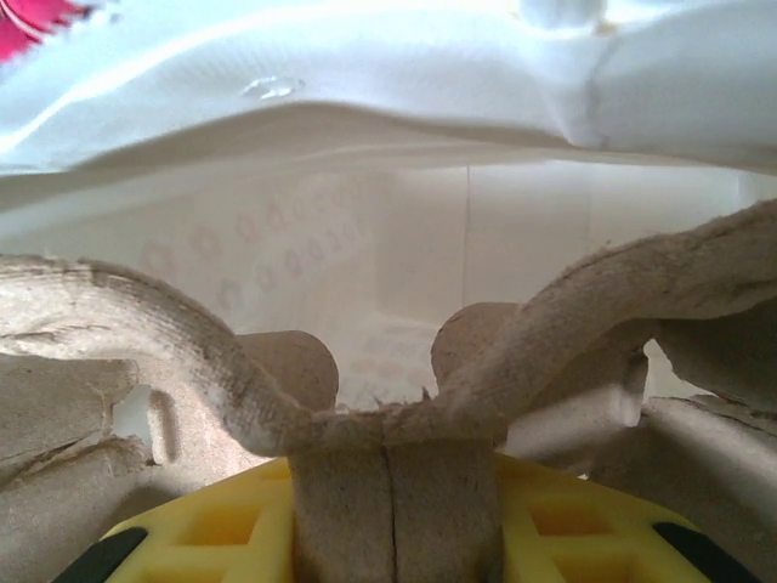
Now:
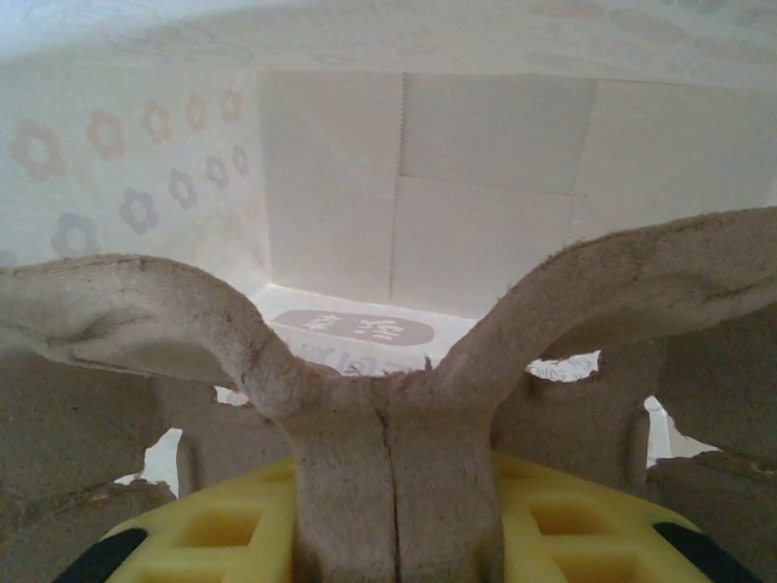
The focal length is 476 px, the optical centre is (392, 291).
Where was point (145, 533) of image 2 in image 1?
on the gripper
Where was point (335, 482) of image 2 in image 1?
moved
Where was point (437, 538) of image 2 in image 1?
moved
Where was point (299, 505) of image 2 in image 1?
on the gripper
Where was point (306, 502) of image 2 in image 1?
on the gripper
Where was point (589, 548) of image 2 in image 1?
on the gripper
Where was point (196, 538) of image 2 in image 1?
on the gripper
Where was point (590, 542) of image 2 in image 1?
on the gripper
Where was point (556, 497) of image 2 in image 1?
on the gripper
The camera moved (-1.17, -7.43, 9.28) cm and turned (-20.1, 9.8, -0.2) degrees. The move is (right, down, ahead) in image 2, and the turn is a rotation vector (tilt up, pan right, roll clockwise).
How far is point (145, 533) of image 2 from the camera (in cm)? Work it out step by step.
Match in image 1: it moves with the camera, so can't triangulate
Depth ≈ 6.2 cm
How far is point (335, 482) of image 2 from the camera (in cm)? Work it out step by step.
Match in image 1: it moved, so can't triangulate
Depth ≈ 6.3 cm
